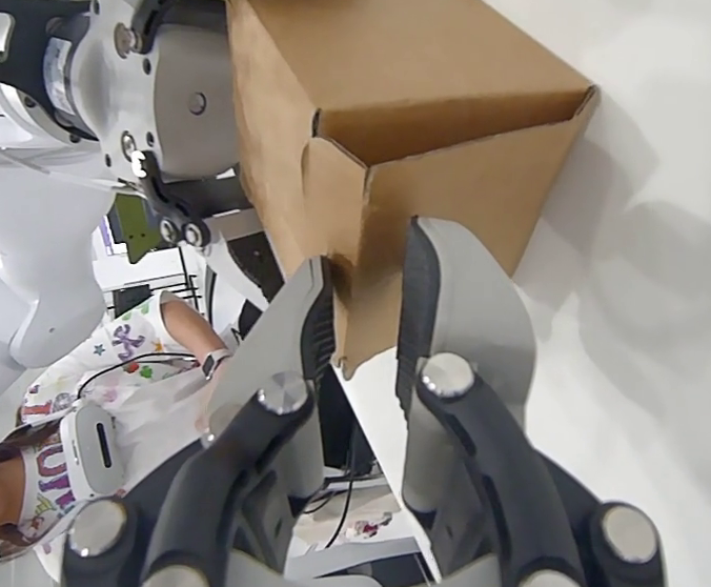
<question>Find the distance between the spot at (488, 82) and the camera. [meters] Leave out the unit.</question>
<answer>0.117</answer>
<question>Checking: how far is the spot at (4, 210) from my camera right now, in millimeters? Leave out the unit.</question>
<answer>347</answer>
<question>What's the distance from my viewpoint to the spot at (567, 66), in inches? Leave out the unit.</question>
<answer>5.4</answer>
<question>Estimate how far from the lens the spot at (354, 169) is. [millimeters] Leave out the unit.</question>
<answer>103</answer>
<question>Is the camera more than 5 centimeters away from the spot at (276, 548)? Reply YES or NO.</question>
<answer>YES</answer>
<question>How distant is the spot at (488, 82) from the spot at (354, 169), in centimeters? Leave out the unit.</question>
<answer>4.4</answer>
